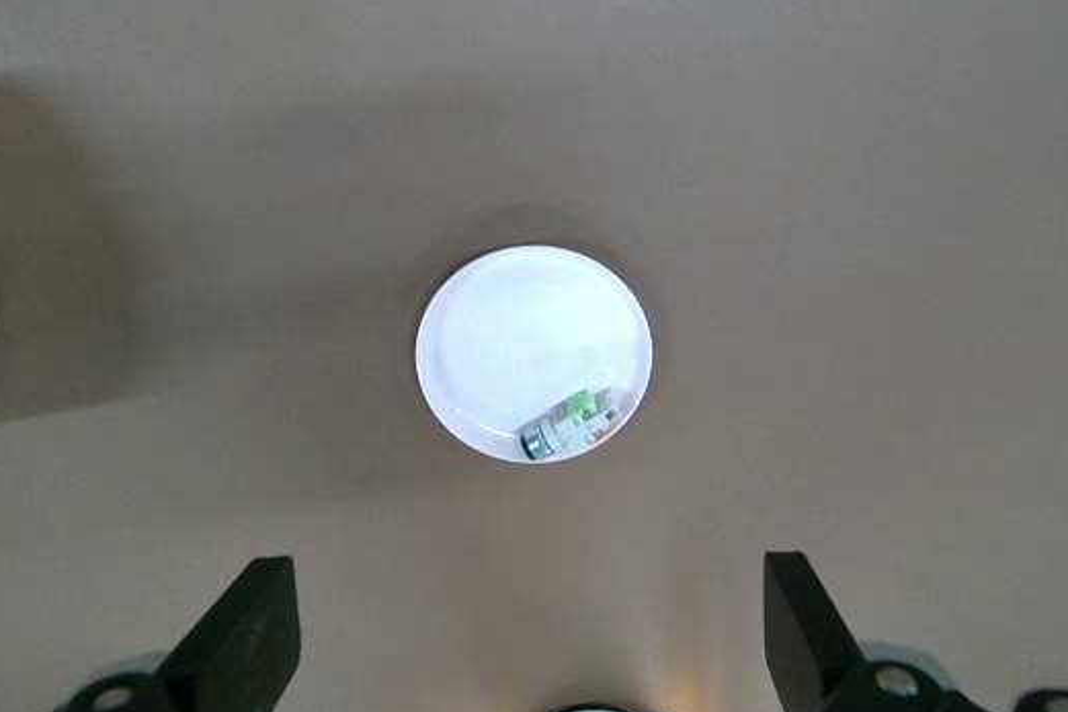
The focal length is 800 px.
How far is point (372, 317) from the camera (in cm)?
61.9
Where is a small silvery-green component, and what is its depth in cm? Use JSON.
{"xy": [581, 421], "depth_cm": 62.4}
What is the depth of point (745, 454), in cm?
67.9
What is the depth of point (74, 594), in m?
0.682
